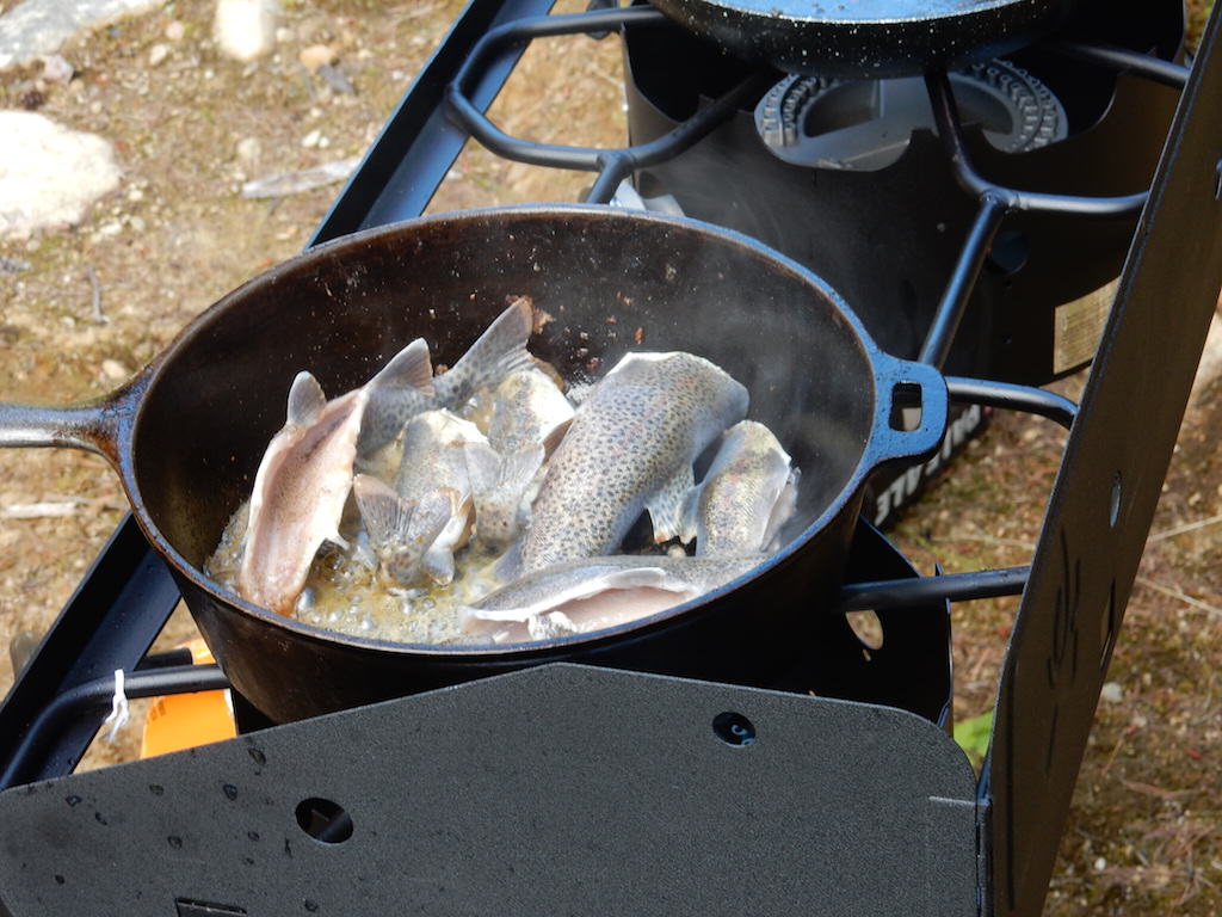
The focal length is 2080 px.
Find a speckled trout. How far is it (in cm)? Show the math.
Pixel: (596, 596)
Endpoints: (461, 620), (761, 559)
Span in the image = √((761 − 461)² + (620 − 559)²) = 306 px
Real span ≈ 10.0 cm
Distance = focal length × real span ÷ span in the image = 2080 × 10.0 ÷ 306 = 68.0 cm
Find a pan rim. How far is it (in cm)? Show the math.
Pixel: (497, 650)
Endpoints: (130, 485), (875, 393)
Span in the image = √((875 − 130)² + (485 − 393)²) = 751 px
Real span ≈ 23.6 cm
Distance = focal length × real span ÷ span in the image = 2080 × 23.6 ÷ 751 = 65.4 cm
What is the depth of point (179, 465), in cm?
73.8
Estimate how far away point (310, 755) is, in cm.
60.0
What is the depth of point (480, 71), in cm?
92.0
